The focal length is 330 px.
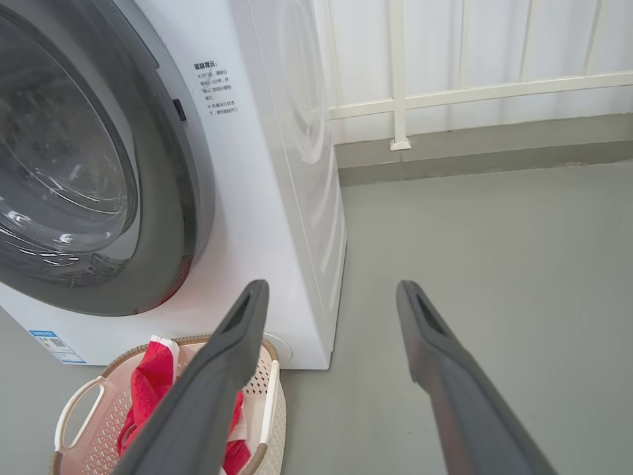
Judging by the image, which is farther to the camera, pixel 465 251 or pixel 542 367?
pixel 465 251

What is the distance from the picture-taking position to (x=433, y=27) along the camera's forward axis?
1.16 metres

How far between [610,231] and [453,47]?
80.8 cm

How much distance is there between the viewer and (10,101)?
1.332ft

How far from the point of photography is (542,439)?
1.461 feet

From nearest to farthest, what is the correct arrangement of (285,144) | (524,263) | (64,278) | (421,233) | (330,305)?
(285,144) < (64,278) < (330,305) < (524,263) < (421,233)

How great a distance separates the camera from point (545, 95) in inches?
50.48

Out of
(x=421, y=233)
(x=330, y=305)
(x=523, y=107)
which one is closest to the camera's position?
(x=330, y=305)

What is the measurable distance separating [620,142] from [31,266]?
1608 millimetres

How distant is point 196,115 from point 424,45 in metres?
1.14

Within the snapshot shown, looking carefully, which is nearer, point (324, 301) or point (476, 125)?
point (324, 301)

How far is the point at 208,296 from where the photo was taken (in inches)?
19.95

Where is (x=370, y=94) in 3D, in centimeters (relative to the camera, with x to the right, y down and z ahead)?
(21.3, -55.8, 130.6)

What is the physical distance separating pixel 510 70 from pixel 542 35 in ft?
0.44

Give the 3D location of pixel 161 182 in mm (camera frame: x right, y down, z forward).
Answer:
(-168, -59, 357)

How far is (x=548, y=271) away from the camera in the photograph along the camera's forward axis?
2.409 feet

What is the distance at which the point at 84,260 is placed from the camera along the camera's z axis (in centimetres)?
46.7

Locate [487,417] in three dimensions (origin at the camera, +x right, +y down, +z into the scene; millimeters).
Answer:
(33, 35, 59)

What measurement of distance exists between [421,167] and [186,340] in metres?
1.00

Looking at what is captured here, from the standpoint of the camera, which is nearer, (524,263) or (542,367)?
(542,367)

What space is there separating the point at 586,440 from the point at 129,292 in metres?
0.71

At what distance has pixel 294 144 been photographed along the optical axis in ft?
1.53

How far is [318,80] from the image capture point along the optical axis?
695 millimetres
